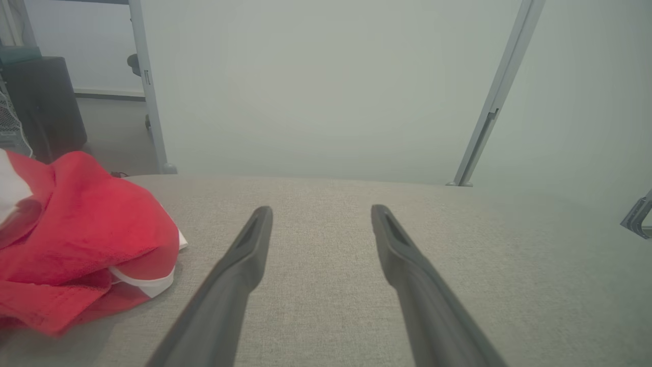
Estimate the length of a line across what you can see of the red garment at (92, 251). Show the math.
True span ≈ 15.1 cm
Edge pixels: (92, 157), (92, 319)
Apparent span = 319 - 157 = 162 px
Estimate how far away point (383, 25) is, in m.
0.64
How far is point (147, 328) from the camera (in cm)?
20.9
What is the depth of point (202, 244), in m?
0.30
